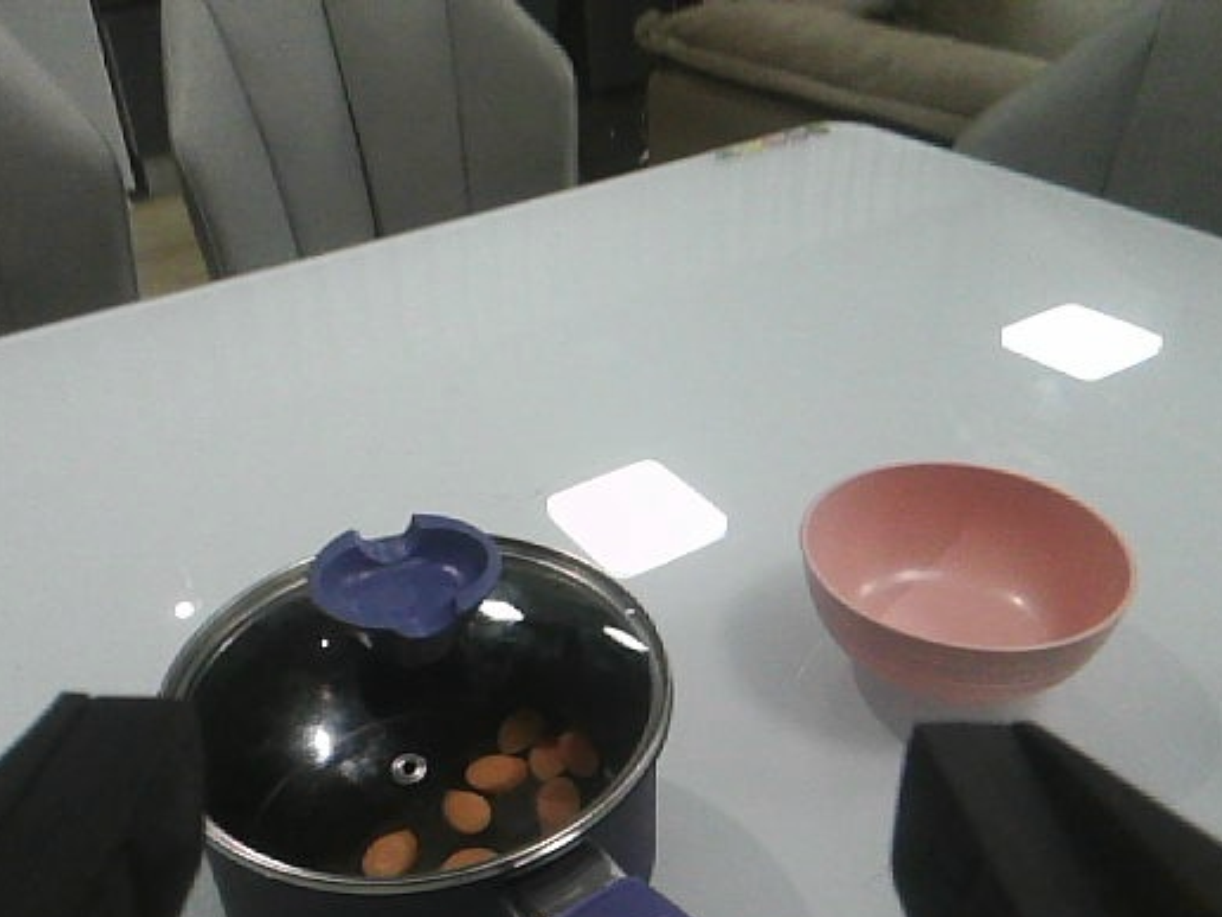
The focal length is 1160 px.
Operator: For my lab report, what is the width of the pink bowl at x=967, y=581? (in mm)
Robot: approximately 130 mm
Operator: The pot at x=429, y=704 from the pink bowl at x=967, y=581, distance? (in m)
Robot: approximately 0.256 m
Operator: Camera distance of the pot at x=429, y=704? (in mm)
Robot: approximately 494 mm
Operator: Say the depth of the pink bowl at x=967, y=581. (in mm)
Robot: approximately 545 mm
